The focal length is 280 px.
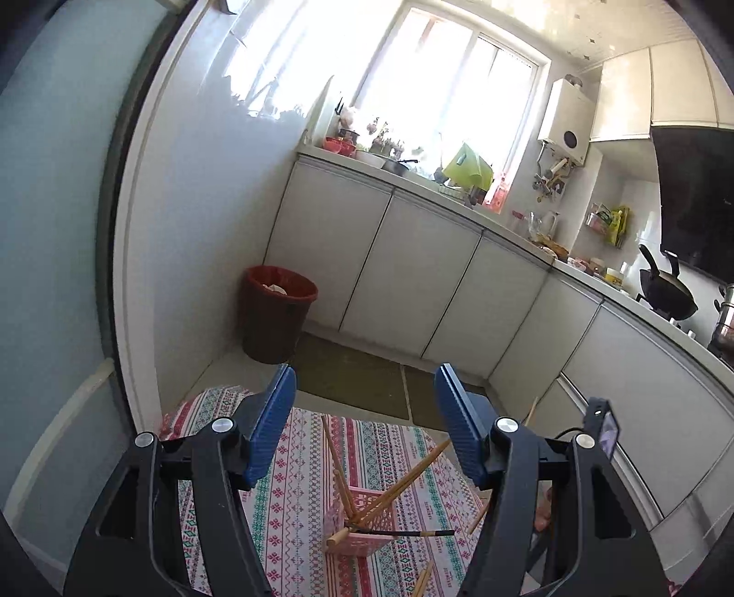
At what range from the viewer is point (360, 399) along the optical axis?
102.6 centimetres

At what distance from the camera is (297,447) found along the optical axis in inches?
17.38

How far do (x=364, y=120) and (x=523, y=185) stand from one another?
1.061m

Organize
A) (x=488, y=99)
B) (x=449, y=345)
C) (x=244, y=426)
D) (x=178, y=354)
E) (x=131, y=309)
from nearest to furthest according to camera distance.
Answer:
(x=244, y=426) < (x=131, y=309) < (x=178, y=354) < (x=449, y=345) < (x=488, y=99)

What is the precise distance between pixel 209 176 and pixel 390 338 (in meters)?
0.999

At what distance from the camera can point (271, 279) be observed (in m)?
1.062

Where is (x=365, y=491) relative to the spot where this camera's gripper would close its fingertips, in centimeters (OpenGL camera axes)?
(-0.2, -21.9, -18.4)

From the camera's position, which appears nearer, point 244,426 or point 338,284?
point 244,426

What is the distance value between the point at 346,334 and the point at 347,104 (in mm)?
1295

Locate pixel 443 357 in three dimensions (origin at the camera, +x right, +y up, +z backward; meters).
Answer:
(0.367, -0.276, -1.311)

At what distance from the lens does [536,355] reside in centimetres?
105.3

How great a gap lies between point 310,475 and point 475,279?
1.013 m

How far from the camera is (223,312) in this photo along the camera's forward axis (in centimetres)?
85.2

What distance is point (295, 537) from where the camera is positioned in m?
0.286

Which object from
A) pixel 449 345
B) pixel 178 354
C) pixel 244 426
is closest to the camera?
pixel 244 426

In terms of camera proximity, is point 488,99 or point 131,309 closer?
point 131,309

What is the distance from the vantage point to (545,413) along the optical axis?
87.6 cm

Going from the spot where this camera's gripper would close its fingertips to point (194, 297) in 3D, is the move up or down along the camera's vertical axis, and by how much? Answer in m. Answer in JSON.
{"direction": "up", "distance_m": 0.043}

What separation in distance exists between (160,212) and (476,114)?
1879 mm

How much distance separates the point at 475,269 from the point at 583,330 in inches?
20.72

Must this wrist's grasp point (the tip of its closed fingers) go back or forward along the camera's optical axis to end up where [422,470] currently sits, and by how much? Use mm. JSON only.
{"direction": "forward", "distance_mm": 186}

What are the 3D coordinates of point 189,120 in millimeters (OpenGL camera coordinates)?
(-289, 292, -322)

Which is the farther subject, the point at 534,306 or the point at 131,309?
the point at 534,306

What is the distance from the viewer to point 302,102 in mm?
753

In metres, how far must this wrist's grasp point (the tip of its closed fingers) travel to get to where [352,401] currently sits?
0.934

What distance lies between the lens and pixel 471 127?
1.471 meters

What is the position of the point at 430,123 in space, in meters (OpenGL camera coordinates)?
(0.393, 1.094, -1.474)
